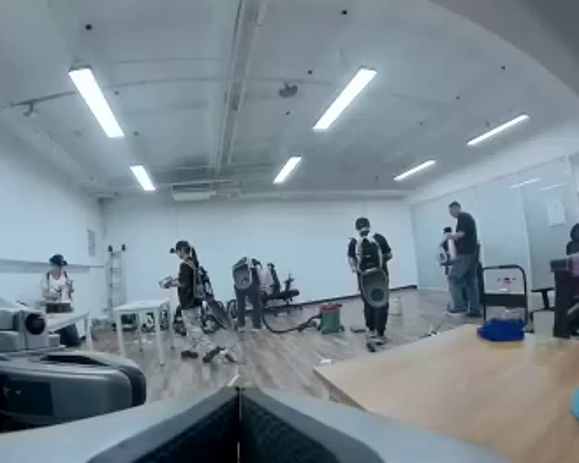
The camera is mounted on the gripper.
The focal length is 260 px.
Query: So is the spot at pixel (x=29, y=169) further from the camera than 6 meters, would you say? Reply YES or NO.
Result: NO
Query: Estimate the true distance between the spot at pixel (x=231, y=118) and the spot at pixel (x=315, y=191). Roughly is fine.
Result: Roughly 2.9 meters
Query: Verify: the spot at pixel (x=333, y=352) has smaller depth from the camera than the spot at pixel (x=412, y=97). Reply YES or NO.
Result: YES
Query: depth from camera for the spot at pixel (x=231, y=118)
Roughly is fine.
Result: Roughly 3.9 meters
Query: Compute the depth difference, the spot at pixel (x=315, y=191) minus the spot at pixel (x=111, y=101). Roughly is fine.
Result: Roughly 3.6 meters
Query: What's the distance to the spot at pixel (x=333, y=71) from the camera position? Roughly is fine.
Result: Roughly 3.5 meters
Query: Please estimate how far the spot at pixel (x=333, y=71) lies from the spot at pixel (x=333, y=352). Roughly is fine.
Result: Roughly 3.7 meters
